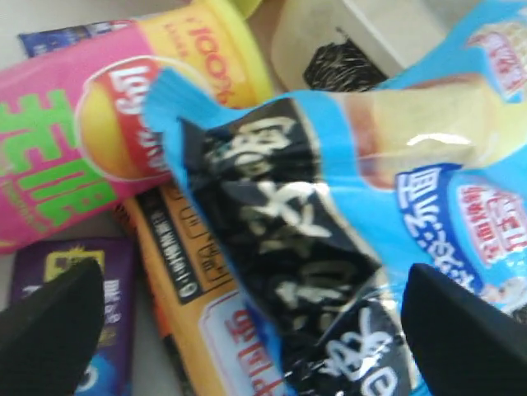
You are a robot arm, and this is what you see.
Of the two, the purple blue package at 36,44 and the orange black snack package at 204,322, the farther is the purple blue package.
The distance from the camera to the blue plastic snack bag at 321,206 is 123 millimeters.
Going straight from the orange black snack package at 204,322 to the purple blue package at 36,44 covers 159 millimeters.
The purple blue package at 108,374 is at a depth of 167 millimeters.
